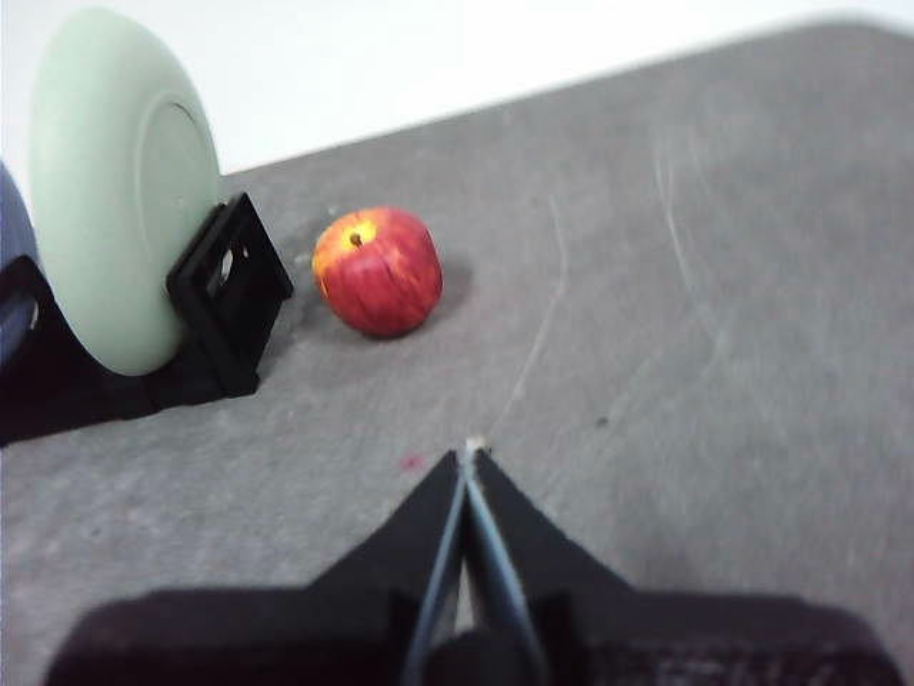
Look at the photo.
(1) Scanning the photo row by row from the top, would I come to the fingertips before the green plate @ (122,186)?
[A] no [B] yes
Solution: [A]
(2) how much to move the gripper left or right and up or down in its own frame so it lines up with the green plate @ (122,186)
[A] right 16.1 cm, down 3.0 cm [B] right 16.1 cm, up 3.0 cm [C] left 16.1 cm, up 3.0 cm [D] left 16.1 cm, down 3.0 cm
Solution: [C]
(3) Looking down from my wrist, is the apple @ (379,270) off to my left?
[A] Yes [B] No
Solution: [A]
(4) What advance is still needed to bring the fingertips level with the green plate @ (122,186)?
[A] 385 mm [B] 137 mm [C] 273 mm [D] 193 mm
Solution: [D]
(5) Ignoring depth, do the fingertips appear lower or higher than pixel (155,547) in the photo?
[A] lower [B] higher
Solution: [B]
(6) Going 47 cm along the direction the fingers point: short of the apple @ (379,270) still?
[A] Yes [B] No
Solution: [B]
